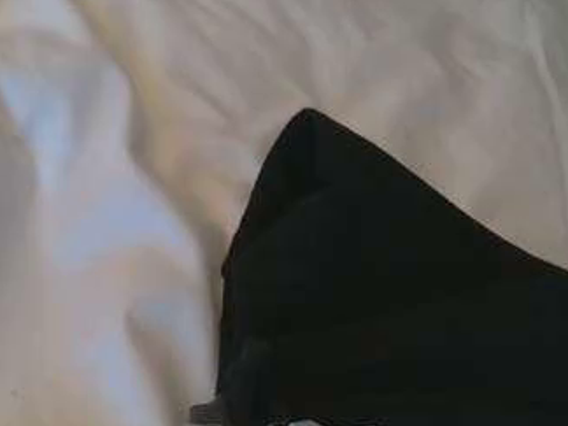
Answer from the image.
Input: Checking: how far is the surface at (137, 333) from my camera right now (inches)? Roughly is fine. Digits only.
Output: 10
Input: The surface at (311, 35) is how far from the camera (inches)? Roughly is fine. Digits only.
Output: 19
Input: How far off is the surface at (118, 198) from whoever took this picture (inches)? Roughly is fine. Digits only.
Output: 11
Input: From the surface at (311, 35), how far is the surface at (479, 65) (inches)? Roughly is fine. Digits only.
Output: 6
